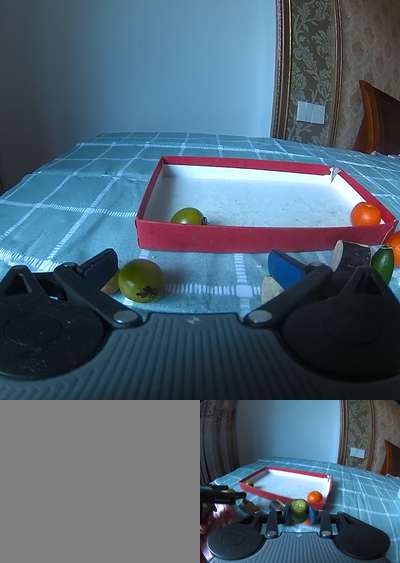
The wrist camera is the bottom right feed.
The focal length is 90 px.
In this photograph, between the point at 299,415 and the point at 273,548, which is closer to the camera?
the point at 273,548

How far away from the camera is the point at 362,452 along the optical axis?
761 mm

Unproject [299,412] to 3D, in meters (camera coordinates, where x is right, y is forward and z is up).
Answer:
(0.007, 0.746, 0.729)

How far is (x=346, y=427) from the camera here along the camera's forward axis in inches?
26.92

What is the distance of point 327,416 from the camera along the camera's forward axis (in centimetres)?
72.0

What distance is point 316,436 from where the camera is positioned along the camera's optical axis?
0.84 m

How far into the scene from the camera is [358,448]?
29.76 inches

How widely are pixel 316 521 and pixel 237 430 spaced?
133.3cm

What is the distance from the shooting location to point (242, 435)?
35.58 inches

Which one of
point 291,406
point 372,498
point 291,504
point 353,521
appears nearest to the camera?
point 353,521

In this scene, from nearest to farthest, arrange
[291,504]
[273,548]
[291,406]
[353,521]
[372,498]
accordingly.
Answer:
[273,548]
[353,521]
[291,504]
[372,498]
[291,406]

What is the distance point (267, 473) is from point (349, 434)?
0.82 meters

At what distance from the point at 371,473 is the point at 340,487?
0.42m

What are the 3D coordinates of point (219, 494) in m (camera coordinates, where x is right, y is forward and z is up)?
(-0.164, 0.139, -0.022)

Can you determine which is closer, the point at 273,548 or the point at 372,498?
the point at 273,548

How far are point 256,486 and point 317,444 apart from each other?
29.87 inches

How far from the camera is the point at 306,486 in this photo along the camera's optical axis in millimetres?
354

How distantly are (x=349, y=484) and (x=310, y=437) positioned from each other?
674mm

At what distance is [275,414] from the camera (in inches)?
30.85

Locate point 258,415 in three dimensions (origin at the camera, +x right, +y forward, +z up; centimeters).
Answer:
(-46.3, 78.9, 79.3)

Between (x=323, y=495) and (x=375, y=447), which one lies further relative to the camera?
(x=375, y=447)

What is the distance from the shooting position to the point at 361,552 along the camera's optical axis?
0.108ft

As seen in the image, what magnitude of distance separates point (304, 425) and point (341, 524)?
0.96m
